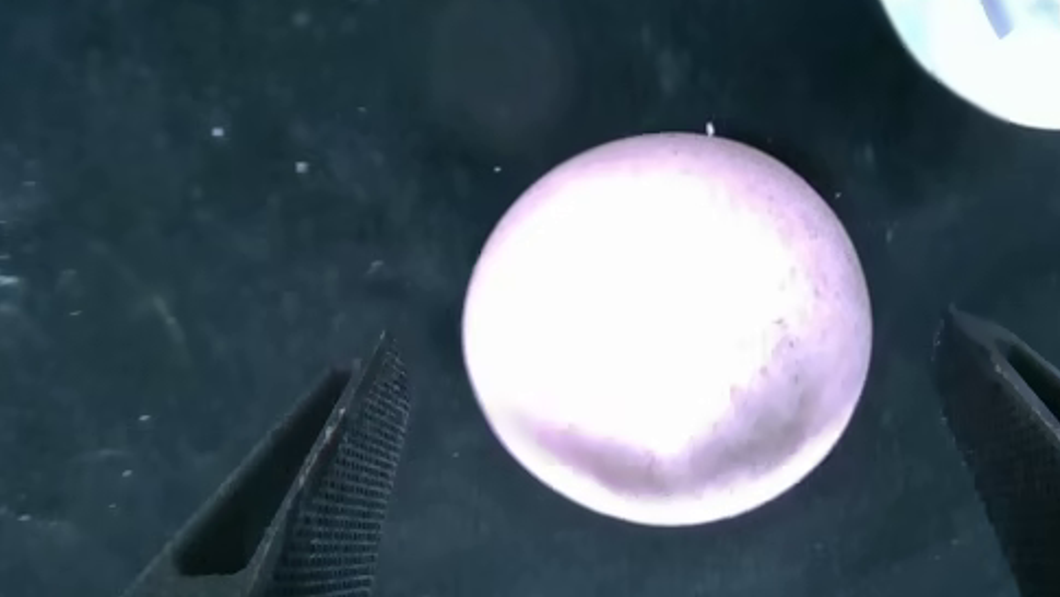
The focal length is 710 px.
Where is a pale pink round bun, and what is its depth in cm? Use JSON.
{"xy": [672, 315], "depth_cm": 9.8}
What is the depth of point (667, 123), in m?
0.13
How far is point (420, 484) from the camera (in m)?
0.16
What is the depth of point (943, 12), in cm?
10.8
